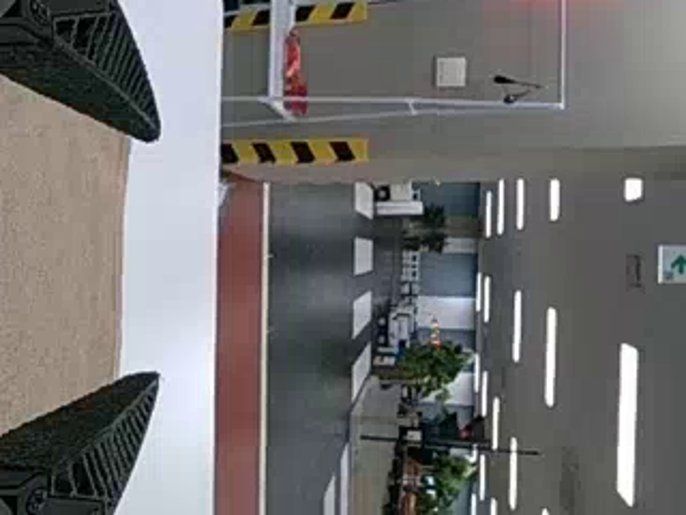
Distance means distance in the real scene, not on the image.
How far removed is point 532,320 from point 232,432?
5.75 metres

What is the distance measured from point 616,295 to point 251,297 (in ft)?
10.33

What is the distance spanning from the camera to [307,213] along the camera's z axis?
4302mm

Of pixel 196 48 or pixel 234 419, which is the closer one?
pixel 196 48

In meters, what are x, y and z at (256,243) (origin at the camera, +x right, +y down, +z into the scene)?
(-0.574, -0.092, 3.074)

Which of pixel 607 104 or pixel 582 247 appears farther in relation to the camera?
pixel 582 247

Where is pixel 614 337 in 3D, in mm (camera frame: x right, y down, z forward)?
(2405, 715, 4095)

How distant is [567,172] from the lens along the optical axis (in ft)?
7.96

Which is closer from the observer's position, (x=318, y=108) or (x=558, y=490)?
(x=318, y=108)

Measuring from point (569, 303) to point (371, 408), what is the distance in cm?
389.0

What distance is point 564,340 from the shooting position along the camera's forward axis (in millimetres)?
5569

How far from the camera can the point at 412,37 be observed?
2.04 m

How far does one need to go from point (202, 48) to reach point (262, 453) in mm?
3182

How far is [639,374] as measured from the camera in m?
3.53

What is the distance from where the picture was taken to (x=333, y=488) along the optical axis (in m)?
5.50

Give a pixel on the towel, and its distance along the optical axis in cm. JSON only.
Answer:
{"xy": [43, 258], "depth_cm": 34.5}

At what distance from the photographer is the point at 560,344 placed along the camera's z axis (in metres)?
5.77

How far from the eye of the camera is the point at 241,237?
2840 millimetres
